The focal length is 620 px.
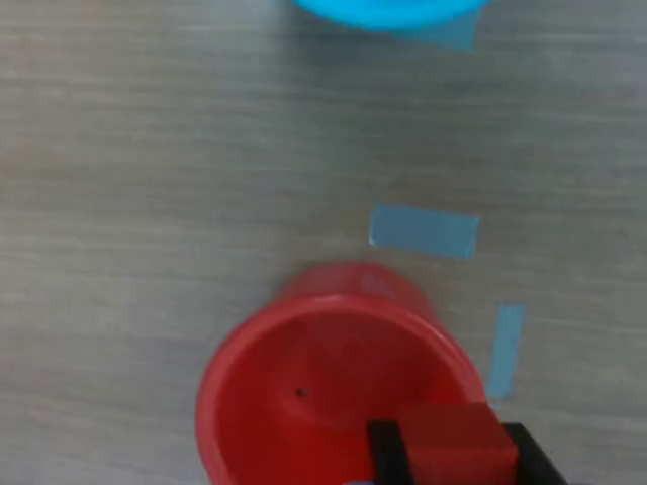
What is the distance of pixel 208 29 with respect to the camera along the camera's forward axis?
0.245m

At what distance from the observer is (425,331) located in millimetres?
186

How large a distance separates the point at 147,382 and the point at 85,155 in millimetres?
105

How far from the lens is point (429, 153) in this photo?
0.249m

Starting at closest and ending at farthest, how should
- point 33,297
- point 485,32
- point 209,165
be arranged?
point 485,32 < point 209,165 < point 33,297

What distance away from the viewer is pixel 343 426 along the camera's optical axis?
0.887 ft

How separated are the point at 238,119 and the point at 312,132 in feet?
0.102

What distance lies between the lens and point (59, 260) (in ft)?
0.898

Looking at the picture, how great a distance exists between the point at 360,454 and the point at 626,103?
17.4 cm

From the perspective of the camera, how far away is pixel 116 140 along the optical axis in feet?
0.849

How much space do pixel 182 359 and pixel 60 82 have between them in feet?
0.422

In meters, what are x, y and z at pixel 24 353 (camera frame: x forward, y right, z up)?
(0.286, -0.136, -0.050)

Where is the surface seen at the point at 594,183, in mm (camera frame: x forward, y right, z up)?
(246, 107, 24)

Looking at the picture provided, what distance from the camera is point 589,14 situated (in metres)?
0.232

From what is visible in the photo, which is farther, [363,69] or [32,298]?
[32,298]

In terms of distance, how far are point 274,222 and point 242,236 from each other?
1.6 centimetres

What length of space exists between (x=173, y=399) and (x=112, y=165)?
0.109 metres

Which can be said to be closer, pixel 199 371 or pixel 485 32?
pixel 485 32

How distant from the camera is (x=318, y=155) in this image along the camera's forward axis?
25.3cm

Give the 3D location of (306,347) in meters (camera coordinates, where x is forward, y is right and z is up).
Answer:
(0.268, -0.007, -0.045)

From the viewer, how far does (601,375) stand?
265 mm

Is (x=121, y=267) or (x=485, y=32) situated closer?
(x=485, y=32)

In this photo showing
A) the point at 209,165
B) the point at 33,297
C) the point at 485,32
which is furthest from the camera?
the point at 33,297
